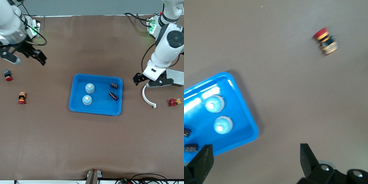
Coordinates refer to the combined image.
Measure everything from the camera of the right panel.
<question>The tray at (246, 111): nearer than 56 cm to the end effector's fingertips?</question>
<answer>Yes.</answer>
